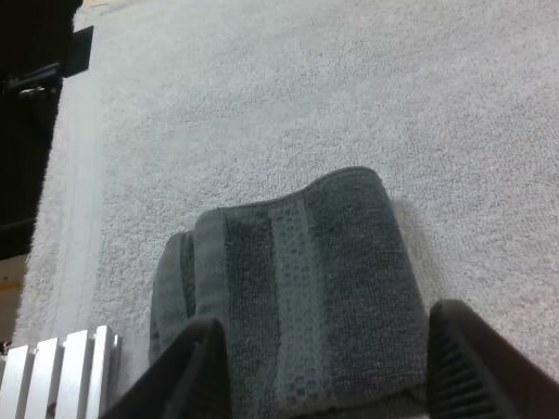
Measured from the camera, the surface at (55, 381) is 14 inches away.
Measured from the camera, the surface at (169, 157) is 17 inches away.
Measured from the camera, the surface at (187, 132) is 18 inches away.
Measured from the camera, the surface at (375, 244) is 12 inches away.
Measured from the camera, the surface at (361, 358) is 11 inches away.
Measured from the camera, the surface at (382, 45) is 17 inches away.
